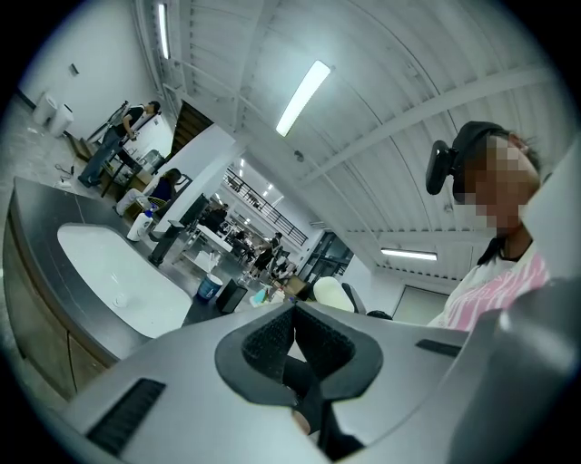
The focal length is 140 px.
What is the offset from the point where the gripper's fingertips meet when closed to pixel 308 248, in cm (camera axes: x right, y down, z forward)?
(61.0, 53.4, 523.3)

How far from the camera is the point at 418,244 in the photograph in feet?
6.971

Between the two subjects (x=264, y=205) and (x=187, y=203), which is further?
(x=264, y=205)

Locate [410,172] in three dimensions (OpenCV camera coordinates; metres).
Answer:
(1.496, -0.780, 1.326)

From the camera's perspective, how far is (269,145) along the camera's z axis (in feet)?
8.253

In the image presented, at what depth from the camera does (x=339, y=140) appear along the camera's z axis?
164.5cm

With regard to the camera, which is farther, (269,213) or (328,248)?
(328,248)

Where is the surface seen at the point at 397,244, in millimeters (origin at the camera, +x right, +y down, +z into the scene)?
(2324, 229, 2609)

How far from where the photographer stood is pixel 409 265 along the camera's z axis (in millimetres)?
2868

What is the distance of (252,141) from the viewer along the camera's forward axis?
251.9cm

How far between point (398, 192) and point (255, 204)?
13.597 ft

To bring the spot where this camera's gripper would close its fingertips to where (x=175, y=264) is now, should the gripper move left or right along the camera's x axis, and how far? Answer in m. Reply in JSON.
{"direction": "left", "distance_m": 1.988}

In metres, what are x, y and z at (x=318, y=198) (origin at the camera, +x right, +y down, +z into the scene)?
(0.601, -0.845, 3.114)

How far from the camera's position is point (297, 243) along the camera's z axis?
523.5 centimetres

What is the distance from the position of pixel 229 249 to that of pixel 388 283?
440.1 centimetres

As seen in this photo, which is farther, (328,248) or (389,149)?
(328,248)

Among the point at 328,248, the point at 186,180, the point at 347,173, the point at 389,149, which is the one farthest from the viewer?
the point at 328,248

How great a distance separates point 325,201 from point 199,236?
2.753 metres

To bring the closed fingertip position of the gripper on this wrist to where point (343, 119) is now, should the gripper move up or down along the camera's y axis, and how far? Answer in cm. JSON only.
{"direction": "up", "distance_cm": 147.4}

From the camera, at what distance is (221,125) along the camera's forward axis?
2.290m

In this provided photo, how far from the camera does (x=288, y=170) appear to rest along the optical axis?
9.441 ft

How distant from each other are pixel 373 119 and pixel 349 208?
1825 mm

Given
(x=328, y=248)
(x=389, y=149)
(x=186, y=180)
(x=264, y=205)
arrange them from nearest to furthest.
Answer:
(x=389, y=149)
(x=186, y=180)
(x=264, y=205)
(x=328, y=248)

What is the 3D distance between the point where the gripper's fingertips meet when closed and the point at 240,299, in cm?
49.9

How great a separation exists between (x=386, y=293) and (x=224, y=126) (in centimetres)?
598.7

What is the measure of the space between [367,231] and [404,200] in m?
1.348

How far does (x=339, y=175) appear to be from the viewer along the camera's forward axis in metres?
2.181
